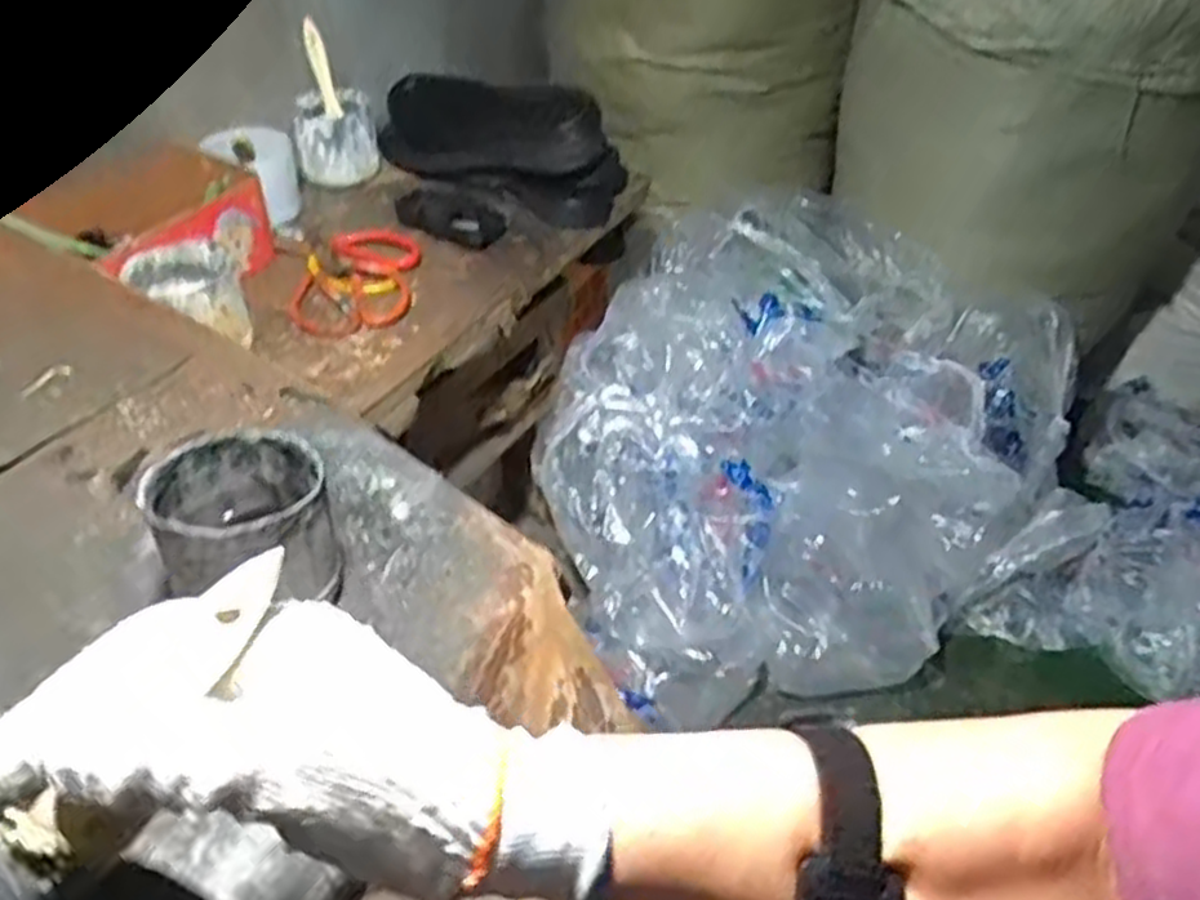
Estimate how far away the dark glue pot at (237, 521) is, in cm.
50.9
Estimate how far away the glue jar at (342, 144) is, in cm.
105.1
